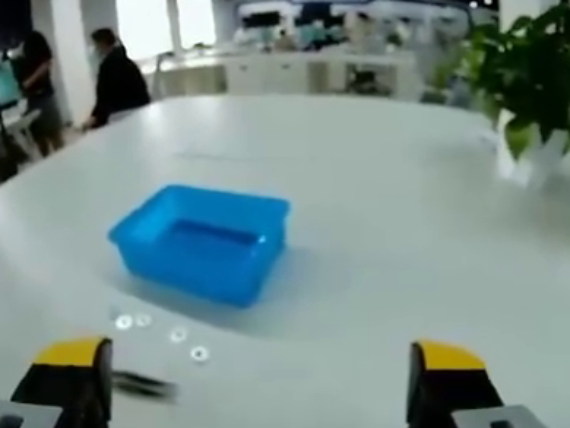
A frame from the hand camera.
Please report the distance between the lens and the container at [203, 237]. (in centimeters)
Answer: Depth: 36.9 centimeters.
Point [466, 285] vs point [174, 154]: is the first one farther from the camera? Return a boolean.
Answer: false
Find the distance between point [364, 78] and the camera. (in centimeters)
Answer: About 441.2 centimeters from the camera.
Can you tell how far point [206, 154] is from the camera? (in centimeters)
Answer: Estimated at 60.5 centimeters.
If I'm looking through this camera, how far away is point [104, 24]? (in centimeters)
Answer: Point [104, 24] sits about 281.8 centimeters away.
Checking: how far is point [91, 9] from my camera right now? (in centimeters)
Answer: Depth: 253.2 centimeters.
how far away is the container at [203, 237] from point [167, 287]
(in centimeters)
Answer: ~8.5 centimeters
